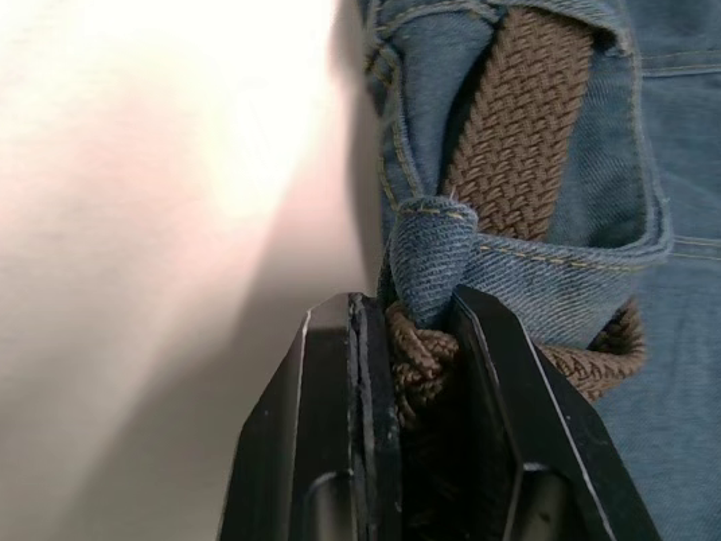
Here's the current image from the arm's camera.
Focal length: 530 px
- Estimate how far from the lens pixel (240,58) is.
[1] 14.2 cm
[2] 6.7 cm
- [1]
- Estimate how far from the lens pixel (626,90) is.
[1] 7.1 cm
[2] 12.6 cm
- [2]
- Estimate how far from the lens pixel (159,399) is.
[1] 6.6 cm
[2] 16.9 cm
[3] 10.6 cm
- [3]
